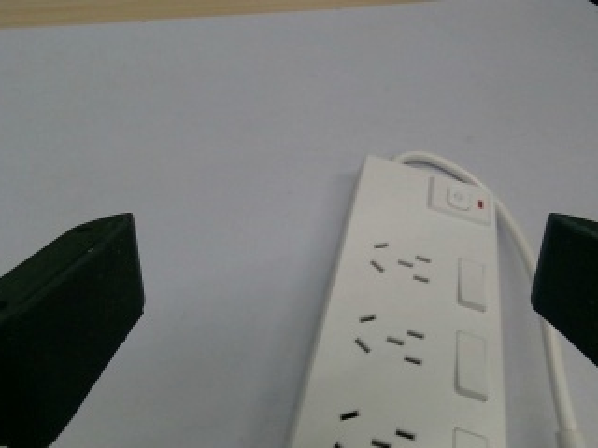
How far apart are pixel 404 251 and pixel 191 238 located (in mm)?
119

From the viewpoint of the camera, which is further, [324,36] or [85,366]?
[324,36]

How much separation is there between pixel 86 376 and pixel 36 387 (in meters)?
0.012

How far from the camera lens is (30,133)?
26.7 centimetres

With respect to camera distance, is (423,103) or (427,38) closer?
(423,103)

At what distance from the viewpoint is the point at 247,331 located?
20.5 centimetres

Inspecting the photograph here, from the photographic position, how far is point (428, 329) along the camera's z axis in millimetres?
189

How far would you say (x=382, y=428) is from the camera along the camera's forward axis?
16.0 centimetres

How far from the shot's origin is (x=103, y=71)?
12.46 inches

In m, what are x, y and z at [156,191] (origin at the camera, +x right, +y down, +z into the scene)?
(-0.088, -0.020, 0.251)

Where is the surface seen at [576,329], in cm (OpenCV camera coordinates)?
(5.8, 2.2, 8.2)

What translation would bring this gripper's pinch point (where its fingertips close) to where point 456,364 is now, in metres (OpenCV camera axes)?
(0.058, 0.061, 0.068)

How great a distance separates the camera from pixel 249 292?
0.218 meters

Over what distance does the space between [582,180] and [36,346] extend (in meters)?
0.363

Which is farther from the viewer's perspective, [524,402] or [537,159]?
[537,159]

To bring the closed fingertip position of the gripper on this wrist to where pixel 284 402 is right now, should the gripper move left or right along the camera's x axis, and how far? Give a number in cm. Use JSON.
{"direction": "left", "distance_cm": 1.9}

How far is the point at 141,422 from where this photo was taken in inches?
6.87

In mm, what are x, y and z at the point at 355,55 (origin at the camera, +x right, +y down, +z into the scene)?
(54, -160, 381)

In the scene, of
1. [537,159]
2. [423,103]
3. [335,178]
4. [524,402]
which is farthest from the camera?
[423,103]

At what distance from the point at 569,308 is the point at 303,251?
0.164m

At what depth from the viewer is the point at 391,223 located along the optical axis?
22.6cm

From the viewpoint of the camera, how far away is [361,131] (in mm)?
312

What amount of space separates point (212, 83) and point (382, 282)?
218 millimetres

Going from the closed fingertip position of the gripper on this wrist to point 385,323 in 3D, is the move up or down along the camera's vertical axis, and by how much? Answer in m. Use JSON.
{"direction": "down", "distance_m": 0.045}

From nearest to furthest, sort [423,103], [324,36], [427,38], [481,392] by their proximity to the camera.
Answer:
[481,392] < [423,103] < [324,36] < [427,38]

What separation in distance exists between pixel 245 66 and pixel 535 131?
0.254m

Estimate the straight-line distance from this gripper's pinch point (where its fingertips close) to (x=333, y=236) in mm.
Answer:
137
